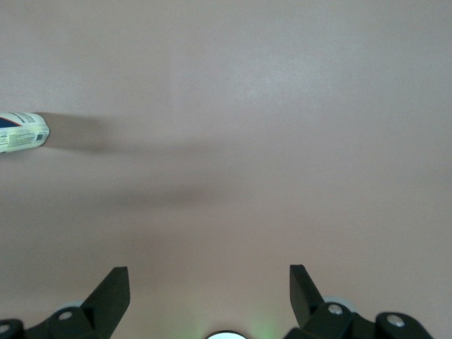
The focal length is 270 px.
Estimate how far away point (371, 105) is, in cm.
57.0
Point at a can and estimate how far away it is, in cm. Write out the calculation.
Pixel: (24, 131)
Edges: (24, 112), (24, 148)
Size in the image = 148 − 112 = 36 px
Actual size ≈ 7.2 cm
Distance from the camera = focal length × actual size / size in the image = 270 × 7.2 / 36 = 54.0 cm
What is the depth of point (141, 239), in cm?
63.9
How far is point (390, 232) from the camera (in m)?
0.638
